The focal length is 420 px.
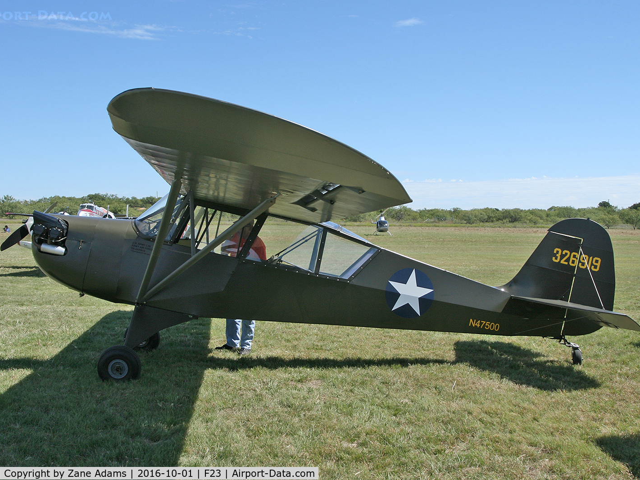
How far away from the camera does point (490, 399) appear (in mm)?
4409

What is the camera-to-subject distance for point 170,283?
4.80 metres

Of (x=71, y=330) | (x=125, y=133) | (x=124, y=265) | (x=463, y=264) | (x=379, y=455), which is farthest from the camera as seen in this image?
(x=463, y=264)

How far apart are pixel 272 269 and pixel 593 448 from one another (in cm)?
348

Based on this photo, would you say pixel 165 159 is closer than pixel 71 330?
Yes

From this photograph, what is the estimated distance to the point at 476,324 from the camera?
5.49 metres

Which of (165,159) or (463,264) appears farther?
(463,264)

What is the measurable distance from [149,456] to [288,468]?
3.29ft

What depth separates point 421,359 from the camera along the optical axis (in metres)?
5.76

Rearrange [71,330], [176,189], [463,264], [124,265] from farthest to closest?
[463,264]
[71,330]
[124,265]
[176,189]

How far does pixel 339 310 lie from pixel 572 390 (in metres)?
2.70

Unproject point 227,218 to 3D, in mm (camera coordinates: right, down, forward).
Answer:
(-1111, -263, 5090)

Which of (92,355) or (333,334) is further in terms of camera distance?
(333,334)

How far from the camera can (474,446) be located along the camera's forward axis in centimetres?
345

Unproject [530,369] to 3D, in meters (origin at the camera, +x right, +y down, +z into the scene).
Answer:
(2.66, 1.64, 5.41)

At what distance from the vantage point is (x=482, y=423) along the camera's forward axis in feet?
12.6

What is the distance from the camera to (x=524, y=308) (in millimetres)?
5555

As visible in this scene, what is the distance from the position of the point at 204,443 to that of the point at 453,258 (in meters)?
20.1

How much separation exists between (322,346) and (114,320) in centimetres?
362

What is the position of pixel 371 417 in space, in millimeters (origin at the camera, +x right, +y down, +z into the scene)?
(466, 1615, 3867)

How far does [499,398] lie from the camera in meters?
4.41

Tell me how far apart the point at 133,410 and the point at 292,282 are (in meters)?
2.16

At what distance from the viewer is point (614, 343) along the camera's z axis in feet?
21.7
